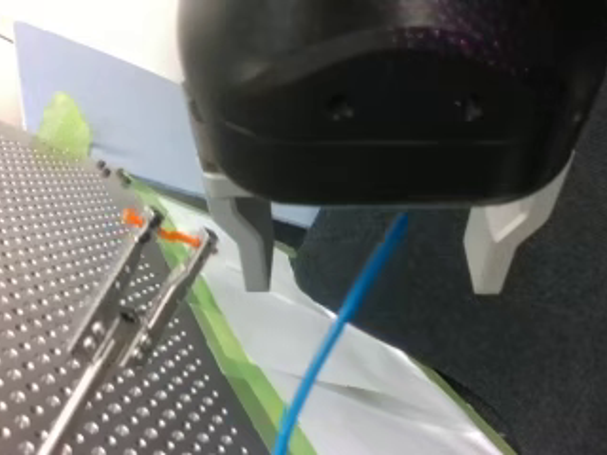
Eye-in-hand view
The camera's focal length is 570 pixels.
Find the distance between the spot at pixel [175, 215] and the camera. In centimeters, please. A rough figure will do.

83 cm

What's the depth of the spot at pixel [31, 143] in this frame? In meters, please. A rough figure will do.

0.76 m

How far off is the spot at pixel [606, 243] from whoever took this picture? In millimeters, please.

703 mm

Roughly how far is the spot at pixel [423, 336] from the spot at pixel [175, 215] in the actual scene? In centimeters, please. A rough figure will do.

41 cm

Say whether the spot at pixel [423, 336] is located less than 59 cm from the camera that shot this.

Nope

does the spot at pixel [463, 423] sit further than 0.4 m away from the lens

Yep

